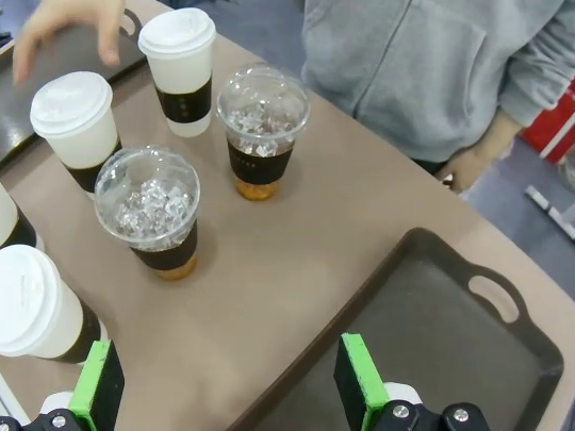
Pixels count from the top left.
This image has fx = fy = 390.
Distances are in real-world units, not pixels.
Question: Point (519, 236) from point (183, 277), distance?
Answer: 1732 mm

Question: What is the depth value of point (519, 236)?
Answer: 1632 mm

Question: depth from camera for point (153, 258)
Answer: 341 mm

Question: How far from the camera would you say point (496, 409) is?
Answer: 378 mm

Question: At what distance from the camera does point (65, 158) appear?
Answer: 293 mm

